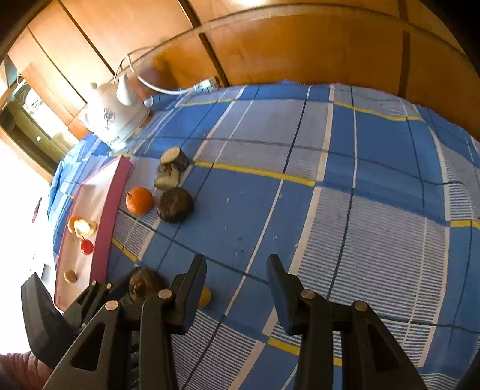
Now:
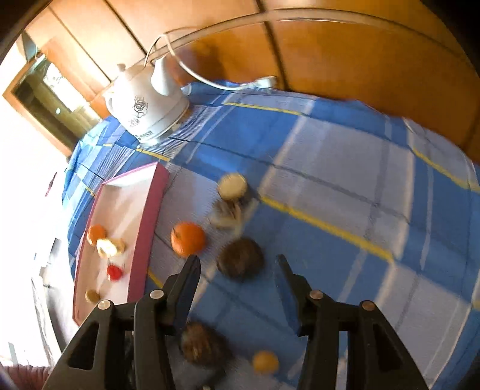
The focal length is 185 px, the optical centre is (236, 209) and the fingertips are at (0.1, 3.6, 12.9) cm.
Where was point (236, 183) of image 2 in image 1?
[173, 152]
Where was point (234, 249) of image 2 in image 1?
[168, 197]
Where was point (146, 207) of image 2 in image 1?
[111, 188]
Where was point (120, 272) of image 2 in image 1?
[92, 246]
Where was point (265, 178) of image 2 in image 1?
[199, 149]
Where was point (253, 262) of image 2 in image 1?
[183, 204]
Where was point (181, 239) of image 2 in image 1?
[132, 198]
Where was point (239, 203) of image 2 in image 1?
[176, 166]
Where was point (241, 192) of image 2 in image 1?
[176, 157]
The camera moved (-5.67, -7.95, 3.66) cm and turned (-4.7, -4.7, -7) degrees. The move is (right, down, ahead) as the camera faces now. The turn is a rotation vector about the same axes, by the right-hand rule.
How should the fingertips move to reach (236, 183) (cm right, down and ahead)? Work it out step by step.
In image 1: (173, 152)
Lens distortion: too large to triangulate
Estimated depth ≈ 20.3 cm
Right of the camera = (x - centre x) × depth / focal length = (236 - 236) × 20.3 / 185 = 0.0 cm
Down from the camera = (y - centre y) × depth / focal length = (183 - 209) × 20.3 / 185 = -2.9 cm
Offset = (right, down, depth) - fingertips = (0.0, -2.9, 20.3) - (0.1, 3.6, 12.9) = (-0.1, -6.5, 7.4) cm
Between the fingers? no
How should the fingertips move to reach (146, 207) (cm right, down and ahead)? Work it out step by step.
In image 1: (111, 188)
Lens distortion: too large to triangulate
Estimated depth ≈ 23.1 cm
Right of the camera ≈ -12.2 cm
Down from the camera ≈ -0.4 cm
Offset = (right, down, depth) - fingertips = (-12.2, -0.4, 23.1) - (0.1, 3.6, 12.9) = (-12.3, -4.0, 10.2) cm
Between the fingers? no
